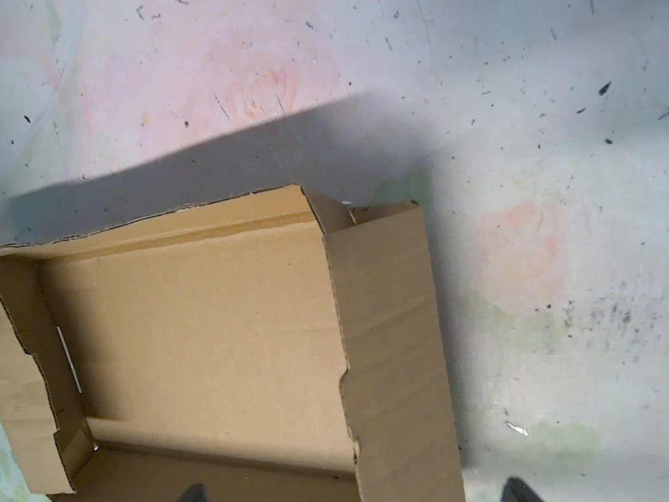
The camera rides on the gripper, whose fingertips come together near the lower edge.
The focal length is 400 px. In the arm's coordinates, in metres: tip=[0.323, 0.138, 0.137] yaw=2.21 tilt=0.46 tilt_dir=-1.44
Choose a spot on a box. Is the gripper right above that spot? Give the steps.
Box: at (217, 344)
Where the gripper would land: (430, 343)
Gap right in the picture ≈ -0.147 m
Gap up in the picture ≈ -0.039 m
Picture right, in the arm's axes = (cos(yaw), sin(yaw)) = (cos(2.21), sin(2.21)) = (-0.597, 0.803)
Picture up, in the arm's axes = (-sin(yaw), cos(yaw)) = (-0.803, -0.597)
Move = gap right × picture right + gap up × picture up = -0.147 × (-0.597, 0.803) + (-0.039) × (-0.803, -0.597) = (0.119, -0.095) m
Goal = tip + move = (0.323, 0.138) + (0.119, -0.095) = (0.442, 0.043) m
Distance to move = √(0.119² + (-0.095)²) = 0.152 m
Lined up (within 0.02 m)? 0.152 ≥ 0.02, so no
